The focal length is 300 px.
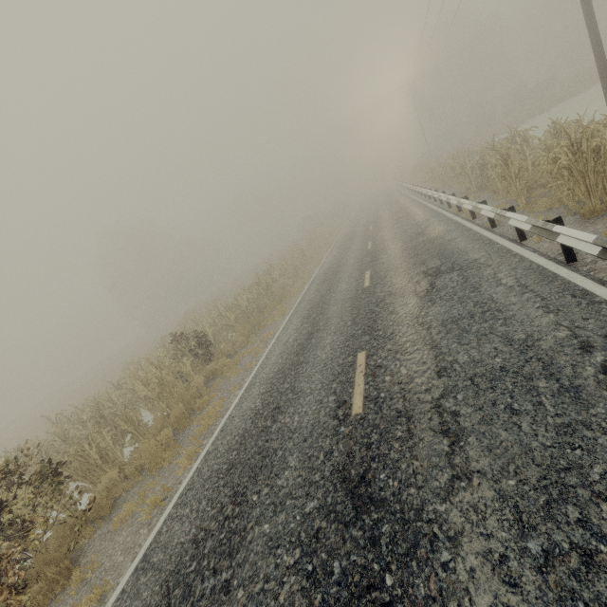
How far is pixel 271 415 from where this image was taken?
19.4ft

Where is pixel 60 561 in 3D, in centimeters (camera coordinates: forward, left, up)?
(538, 431, -458)

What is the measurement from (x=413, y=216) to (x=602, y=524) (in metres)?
16.2

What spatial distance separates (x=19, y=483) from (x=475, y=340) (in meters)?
8.47

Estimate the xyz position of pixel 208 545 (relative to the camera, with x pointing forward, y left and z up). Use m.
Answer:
(3.89, 1.22, -3.11)

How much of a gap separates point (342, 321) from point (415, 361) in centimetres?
347

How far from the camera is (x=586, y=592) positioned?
1.88 meters

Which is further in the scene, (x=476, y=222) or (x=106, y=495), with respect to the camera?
(x=476, y=222)

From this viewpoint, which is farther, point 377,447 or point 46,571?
point 46,571

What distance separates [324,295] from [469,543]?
969cm

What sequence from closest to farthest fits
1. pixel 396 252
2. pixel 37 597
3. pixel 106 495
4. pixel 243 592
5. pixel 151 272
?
pixel 243 592 → pixel 37 597 → pixel 106 495 → pixel 396 252 → pixel 151 272

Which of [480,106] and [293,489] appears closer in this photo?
[293,489]

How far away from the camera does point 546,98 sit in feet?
101

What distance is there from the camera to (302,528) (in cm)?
332

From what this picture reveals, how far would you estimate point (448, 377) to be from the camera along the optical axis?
4.18 m

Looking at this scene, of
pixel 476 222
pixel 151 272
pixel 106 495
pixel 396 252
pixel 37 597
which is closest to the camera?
pixel 37 597

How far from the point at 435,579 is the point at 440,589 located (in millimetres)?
70

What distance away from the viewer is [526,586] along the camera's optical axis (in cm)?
203

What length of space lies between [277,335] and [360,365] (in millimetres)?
5605

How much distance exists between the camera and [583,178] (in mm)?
6379

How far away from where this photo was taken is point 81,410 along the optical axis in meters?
13.2
